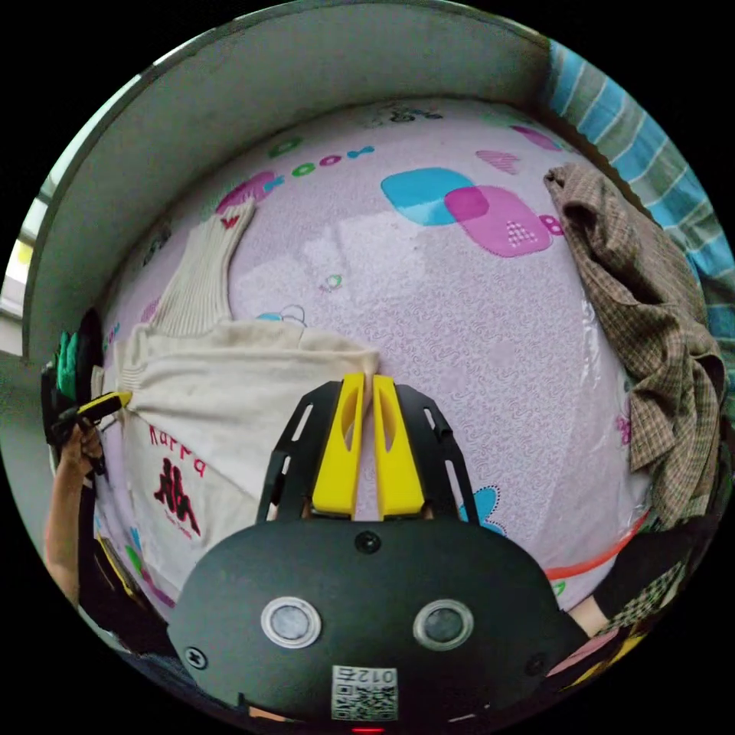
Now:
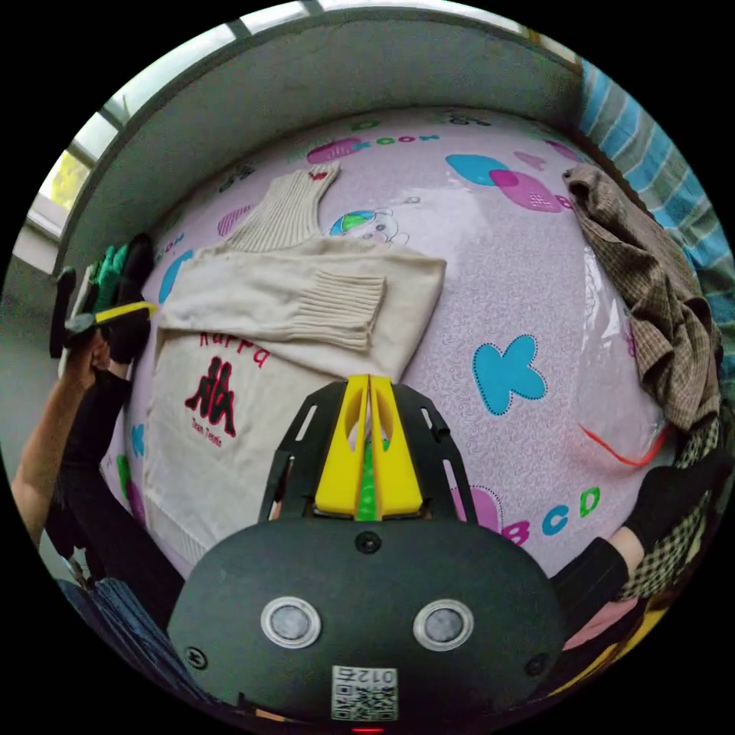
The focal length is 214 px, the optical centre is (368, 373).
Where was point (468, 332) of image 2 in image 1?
hidden
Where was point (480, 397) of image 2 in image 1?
hidden
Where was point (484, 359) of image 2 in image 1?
hidden
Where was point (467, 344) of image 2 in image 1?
hidden
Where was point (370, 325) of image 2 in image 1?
hidden
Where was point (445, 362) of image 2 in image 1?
hidden
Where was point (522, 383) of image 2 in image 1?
hidden
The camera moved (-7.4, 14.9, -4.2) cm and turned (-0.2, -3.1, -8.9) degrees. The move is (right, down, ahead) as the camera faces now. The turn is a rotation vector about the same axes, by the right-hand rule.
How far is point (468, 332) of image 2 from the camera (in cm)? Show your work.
Same point in image 1: hidden, so can't triangulate
Depth ~ 19.8 cm
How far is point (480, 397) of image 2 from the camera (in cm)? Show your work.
Same point in image 1: hidden, so can't triangulate
Depth ~ 18.7 cm
